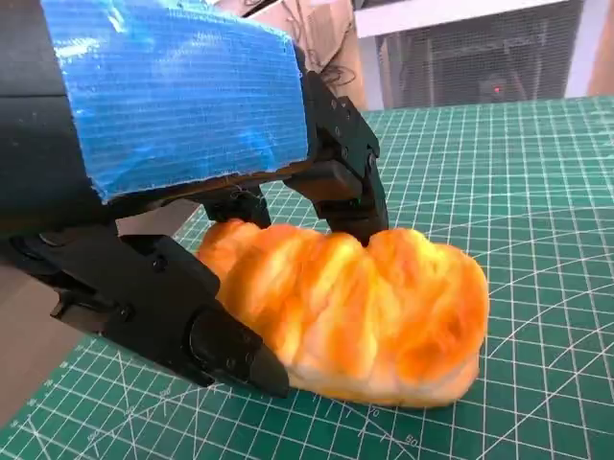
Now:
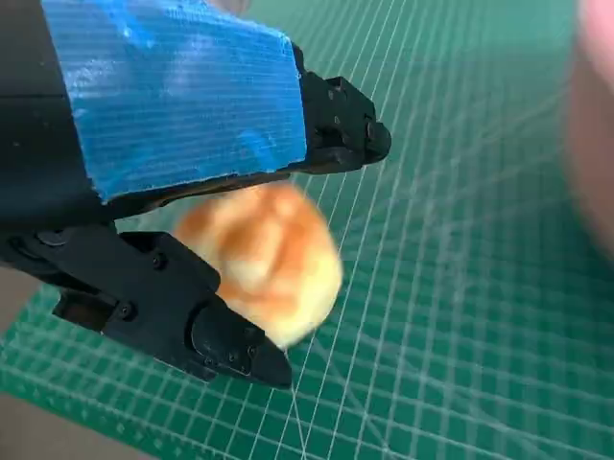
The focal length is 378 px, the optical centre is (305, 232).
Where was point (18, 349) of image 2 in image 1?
out of view
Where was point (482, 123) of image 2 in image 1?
[547, 351]
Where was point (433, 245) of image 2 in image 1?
out of view
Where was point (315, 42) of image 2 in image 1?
[307, 213]
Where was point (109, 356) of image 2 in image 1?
out of view
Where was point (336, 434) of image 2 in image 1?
out of view
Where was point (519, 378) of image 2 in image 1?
out of view
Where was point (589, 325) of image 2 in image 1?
out of view
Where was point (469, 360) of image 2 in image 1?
out of view
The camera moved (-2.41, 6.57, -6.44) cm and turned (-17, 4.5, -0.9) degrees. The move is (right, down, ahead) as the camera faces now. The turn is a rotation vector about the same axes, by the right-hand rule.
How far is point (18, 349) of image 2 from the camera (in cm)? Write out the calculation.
Same point in image 1: out of view, so can't triangulate
Estimated depth: about 18.4 cm
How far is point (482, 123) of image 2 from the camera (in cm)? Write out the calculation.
Same point in image 1: (547, 351)
Lens distortion: small
With the camera's turn undone = (547, 351) rotated by (17, -4.5, 0.9) degrees = (496, 236)
Parallax in y = 236 - 123 = 113 px
Pixels from centre = 236 - 232 = 4 px
Depth = (focal length * move down - pixels from centre * move ahead) / parallax = (378 * 6.57 - 4 * (-6.44)) / 113 = (2483.46 - (-25.76)) / 113 = 2509.22 / 113 = 22.2 cm
